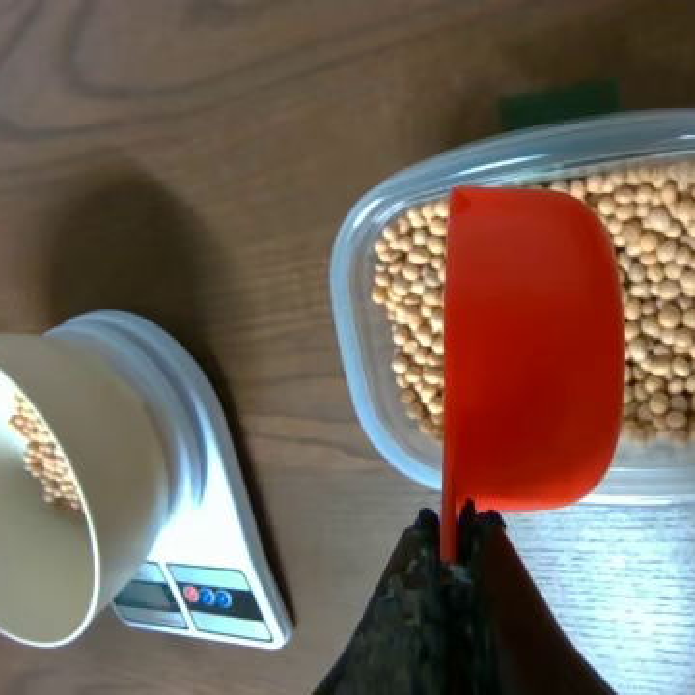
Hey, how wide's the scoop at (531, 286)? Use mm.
roughly 29 millimetres

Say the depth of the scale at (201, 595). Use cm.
39.1 centimetres.

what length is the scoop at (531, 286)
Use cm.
Somewhere around 5.4 centimetres.

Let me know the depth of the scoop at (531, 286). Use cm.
Somewhere near 9.9 centimetres.

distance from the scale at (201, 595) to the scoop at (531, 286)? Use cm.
Just about 37.3 centimetres.

